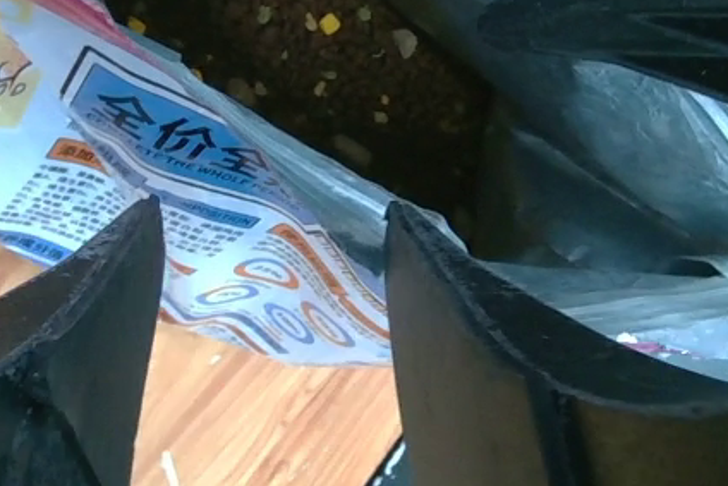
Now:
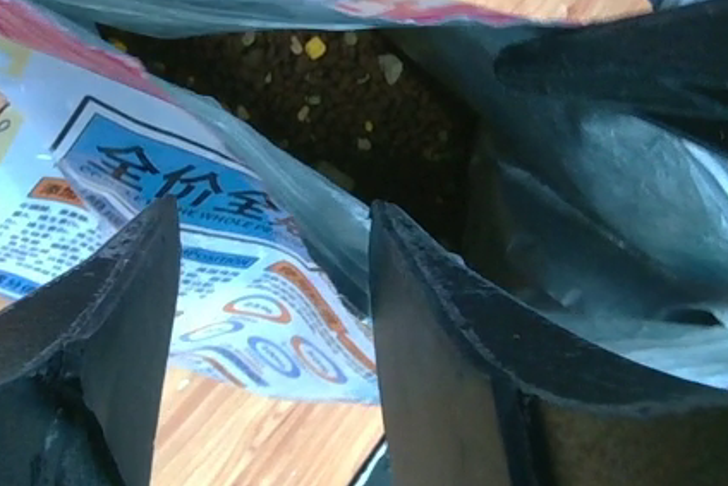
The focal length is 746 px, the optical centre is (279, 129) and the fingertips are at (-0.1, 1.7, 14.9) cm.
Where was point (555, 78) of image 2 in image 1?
[534, 28]
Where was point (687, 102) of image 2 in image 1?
[662, 38]
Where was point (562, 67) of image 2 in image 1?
[538, 15]
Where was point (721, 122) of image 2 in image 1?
[700, 59]
